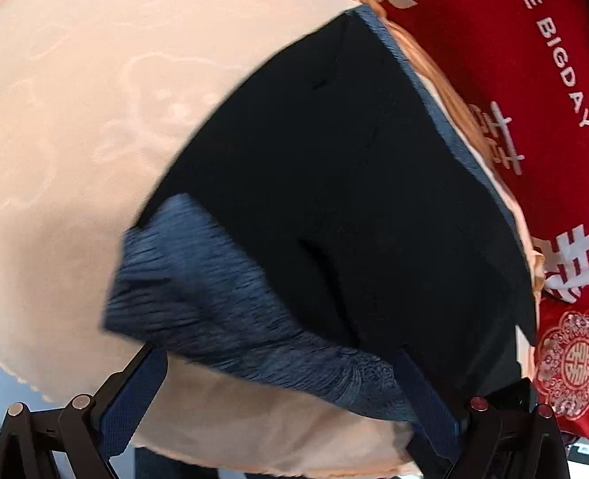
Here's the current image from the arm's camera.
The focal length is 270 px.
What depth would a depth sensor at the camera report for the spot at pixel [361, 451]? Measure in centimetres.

16.5cm

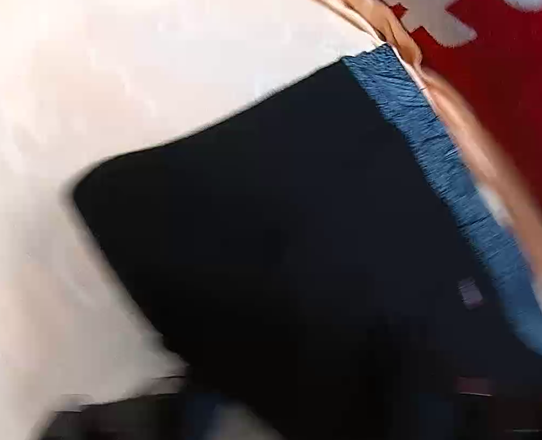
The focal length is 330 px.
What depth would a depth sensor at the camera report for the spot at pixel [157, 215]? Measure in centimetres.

13.6cm

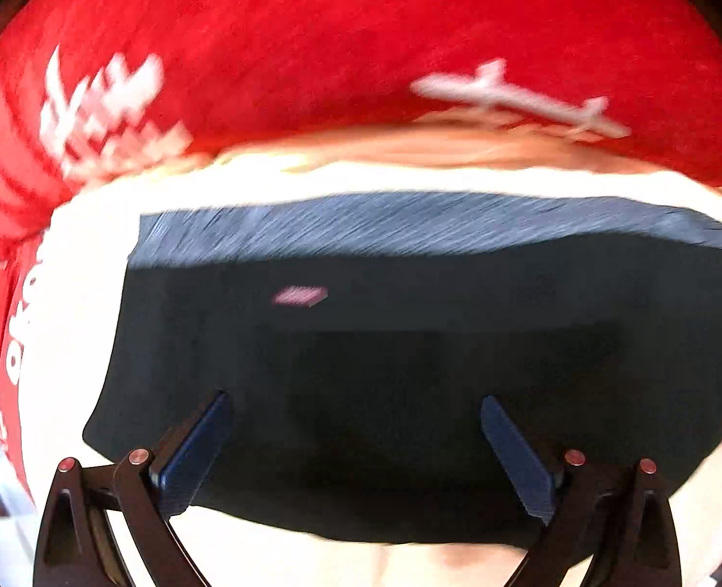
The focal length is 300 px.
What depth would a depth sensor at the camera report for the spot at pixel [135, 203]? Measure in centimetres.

22.4cm

